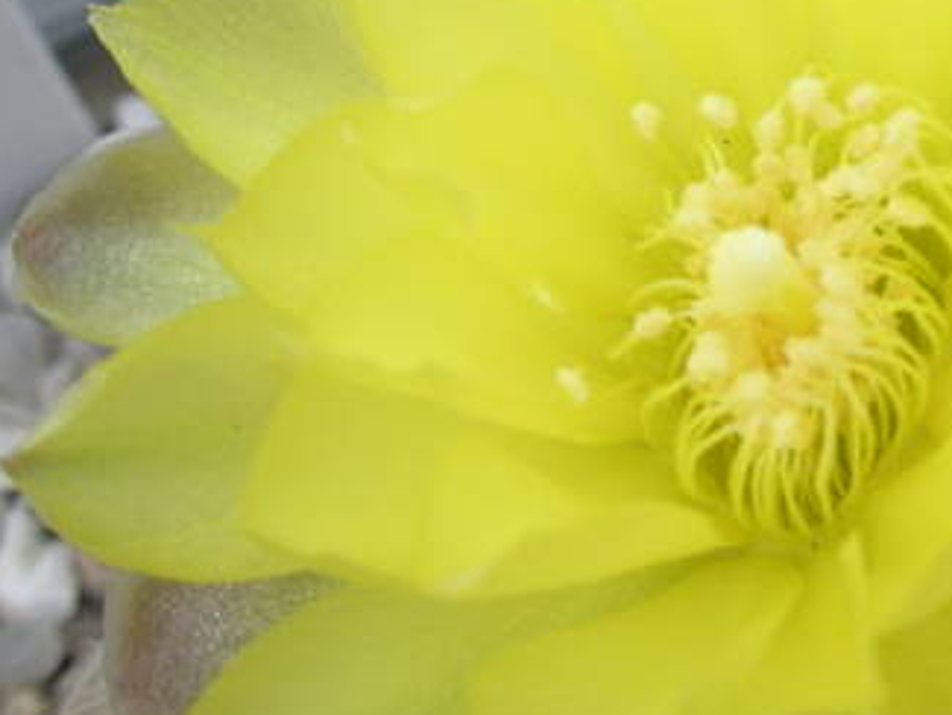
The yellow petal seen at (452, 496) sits 119 mm from the camera.
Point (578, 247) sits 135 mm from the camera.
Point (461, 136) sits 126 mm from the camera.
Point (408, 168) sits 122 mm from the camera.
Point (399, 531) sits 120 mm from the camera.
